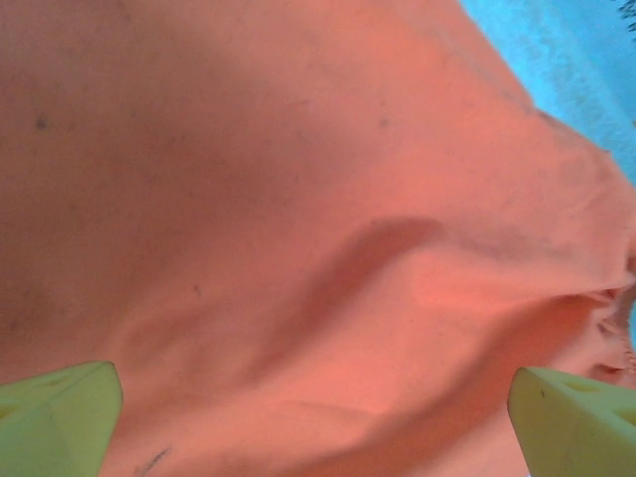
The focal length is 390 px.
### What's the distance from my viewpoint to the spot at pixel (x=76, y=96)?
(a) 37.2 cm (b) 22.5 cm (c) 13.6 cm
c

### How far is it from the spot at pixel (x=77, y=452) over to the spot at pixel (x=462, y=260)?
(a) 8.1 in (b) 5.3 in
a

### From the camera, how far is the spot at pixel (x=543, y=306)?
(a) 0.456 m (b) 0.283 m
b

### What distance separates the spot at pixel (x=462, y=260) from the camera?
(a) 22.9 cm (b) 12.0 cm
a

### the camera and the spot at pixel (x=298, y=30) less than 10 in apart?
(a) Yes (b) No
a

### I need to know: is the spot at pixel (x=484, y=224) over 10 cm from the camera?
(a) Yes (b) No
a

